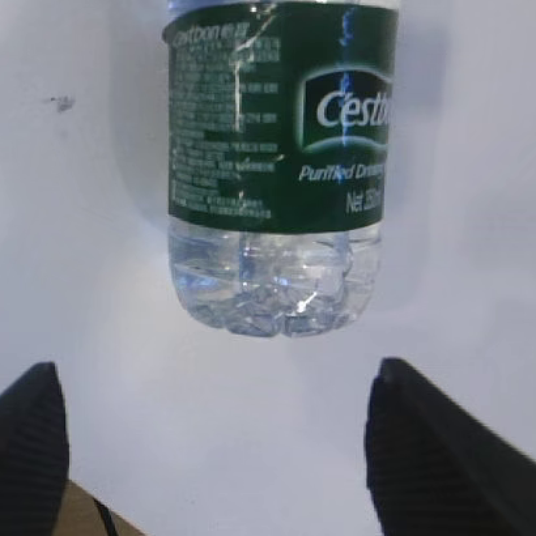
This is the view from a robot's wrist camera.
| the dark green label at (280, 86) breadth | 6 cm |
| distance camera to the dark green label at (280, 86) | 15 cm |
